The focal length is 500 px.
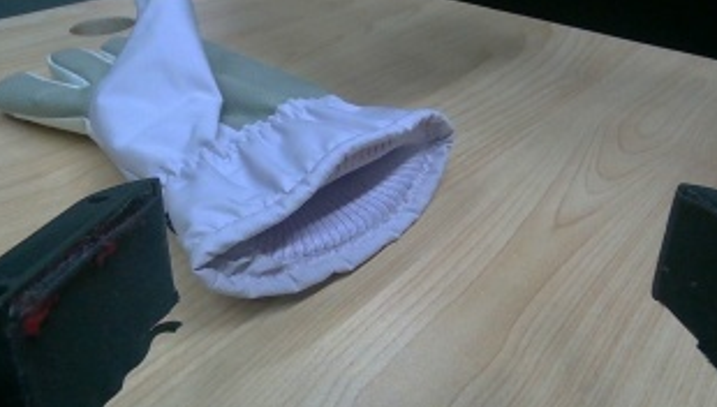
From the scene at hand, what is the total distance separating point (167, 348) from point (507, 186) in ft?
0.506

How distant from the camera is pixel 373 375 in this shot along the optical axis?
0.151 meters

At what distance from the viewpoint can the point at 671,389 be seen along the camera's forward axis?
0.479 feet

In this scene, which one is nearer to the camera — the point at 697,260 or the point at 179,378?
the point at 697,260

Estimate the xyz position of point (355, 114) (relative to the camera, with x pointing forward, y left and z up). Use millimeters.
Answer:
(199, 1, 36)

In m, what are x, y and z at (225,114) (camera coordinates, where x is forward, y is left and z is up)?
(0.231, 0.061, 0.041)

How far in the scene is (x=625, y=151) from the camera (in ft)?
0.822

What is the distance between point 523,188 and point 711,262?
0.501 ft

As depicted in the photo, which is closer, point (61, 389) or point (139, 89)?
point (61, 389)

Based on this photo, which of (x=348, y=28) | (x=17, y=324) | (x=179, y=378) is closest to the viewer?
(x=17, y=324)

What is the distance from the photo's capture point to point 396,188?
0.203 meters

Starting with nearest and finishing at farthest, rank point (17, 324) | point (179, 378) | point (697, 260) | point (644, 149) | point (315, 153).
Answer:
1. point (17, 324)
2. point (697, 260)
3. point (179, 378)
4. point (315, 153)
5. point (644, 149)

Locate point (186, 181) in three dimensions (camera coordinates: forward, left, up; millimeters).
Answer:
(174, 60, 8)

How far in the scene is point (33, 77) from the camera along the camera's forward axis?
0.907 ft

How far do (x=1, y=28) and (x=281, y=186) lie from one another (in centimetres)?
38.5

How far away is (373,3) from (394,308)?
1.176 ft

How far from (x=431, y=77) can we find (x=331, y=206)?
0.170 metres

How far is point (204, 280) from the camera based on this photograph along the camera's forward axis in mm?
149

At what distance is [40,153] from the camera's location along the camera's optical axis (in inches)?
9.86

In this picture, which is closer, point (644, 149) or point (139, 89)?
point (139, 89)

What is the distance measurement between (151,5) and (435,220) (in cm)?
17.4

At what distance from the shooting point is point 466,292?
6.95 inches

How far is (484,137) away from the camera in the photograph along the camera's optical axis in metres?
0.262
